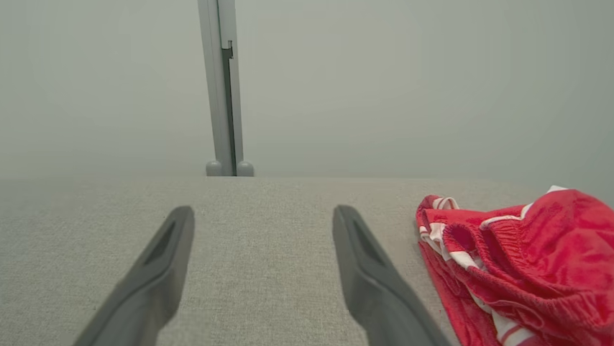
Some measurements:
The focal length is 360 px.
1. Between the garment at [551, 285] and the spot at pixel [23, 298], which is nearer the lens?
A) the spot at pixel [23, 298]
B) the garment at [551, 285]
B
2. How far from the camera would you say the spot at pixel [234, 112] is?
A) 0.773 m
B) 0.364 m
A
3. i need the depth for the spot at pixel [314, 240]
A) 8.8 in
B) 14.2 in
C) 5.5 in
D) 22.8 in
B
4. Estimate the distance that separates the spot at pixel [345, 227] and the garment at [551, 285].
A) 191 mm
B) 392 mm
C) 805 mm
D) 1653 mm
A
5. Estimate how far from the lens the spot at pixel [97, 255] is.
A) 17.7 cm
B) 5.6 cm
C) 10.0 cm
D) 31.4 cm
D
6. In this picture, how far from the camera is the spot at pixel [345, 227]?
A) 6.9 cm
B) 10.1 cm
B
